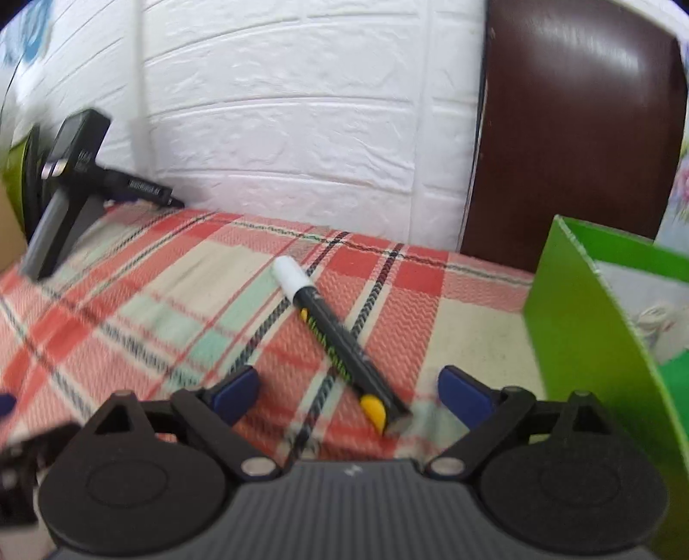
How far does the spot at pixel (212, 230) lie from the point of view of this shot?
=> around 249 mm
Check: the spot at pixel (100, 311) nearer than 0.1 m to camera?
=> nope
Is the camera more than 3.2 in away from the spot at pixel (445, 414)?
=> yep
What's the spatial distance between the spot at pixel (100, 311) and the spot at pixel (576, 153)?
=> around 338 mm
